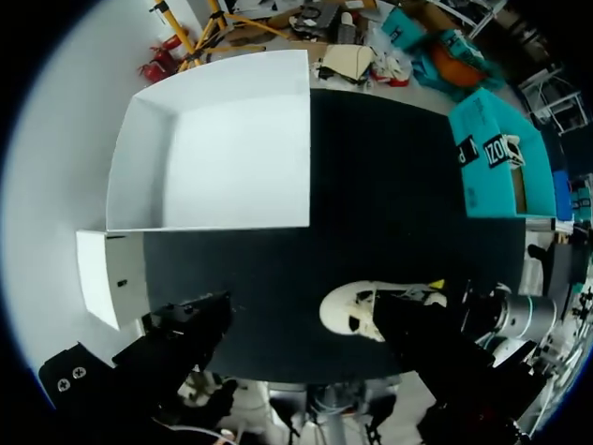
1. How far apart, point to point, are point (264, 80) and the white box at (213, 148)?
0.178 metres
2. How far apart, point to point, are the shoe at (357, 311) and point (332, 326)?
0.058 metres
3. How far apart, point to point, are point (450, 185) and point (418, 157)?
0.106 metres
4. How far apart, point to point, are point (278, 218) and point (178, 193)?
0.235 metres
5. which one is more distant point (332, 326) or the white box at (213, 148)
the white box at (213, 148)
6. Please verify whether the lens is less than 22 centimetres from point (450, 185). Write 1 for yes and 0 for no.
0
